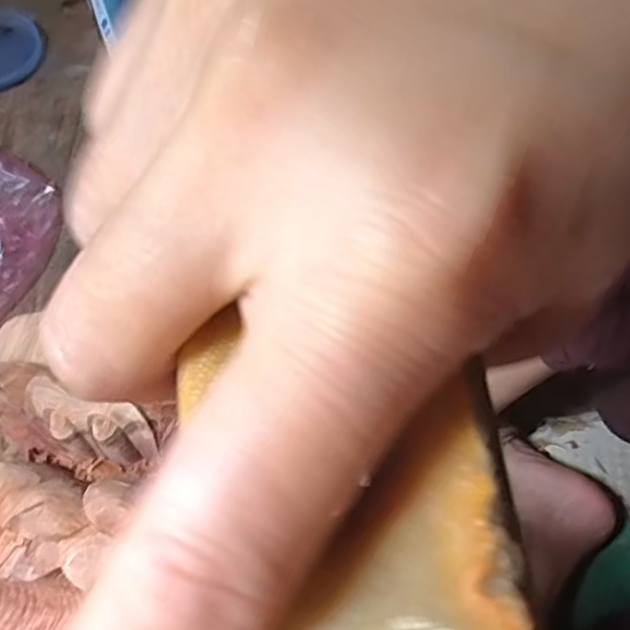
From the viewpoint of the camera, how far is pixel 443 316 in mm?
66

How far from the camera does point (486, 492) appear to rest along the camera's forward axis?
6.4 cm

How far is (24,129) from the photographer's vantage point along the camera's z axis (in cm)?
75.1

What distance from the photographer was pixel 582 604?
43.1cm

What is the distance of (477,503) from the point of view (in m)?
0.063

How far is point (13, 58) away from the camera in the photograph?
0.807 meters

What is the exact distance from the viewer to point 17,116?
765 mm

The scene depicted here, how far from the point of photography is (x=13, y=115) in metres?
0.765

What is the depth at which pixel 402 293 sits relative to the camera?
68 millimetres
